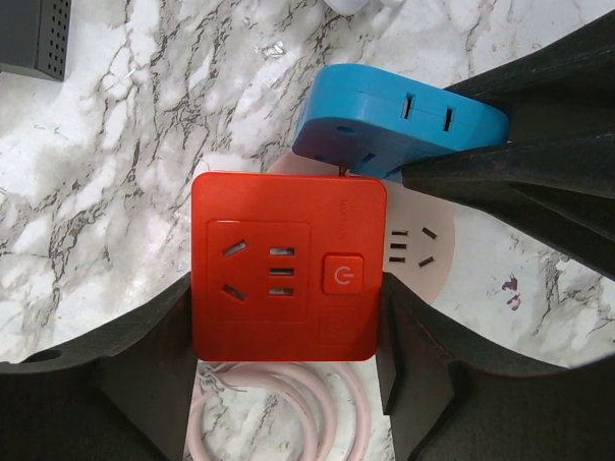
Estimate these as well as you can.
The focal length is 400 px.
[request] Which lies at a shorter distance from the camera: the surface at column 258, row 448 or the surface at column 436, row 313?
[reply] In the depth comparison of the surface at column 258, row 448 and the surface at column 436, row 313, the closer one is the surface at column 436, row 313.
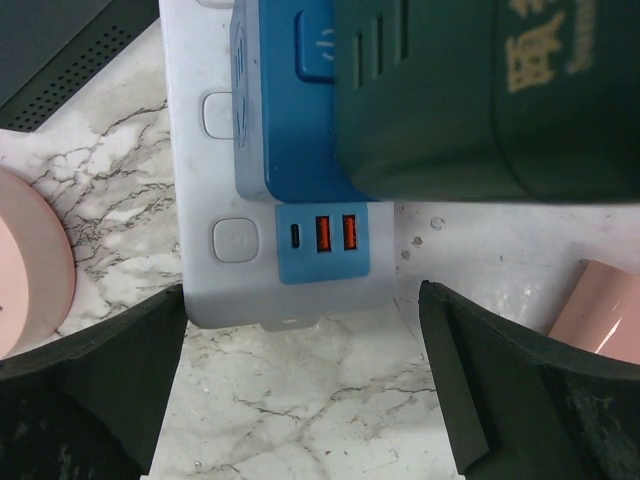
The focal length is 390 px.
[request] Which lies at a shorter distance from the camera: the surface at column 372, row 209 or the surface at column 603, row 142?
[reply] In the depth comparison of the surface at column 372, row 209 and the surface at column 603, row 142, the closer one is the surface at column 603, row 142.
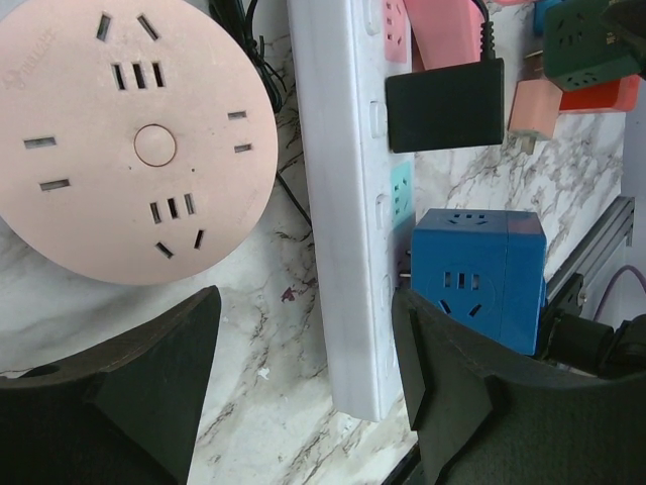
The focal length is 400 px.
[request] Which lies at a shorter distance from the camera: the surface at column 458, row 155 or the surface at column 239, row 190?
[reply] In the depth comparison of the surface at column 458, row 155 and the surface at column 239, row 190, the closer one is the surface at column 239, row 190.
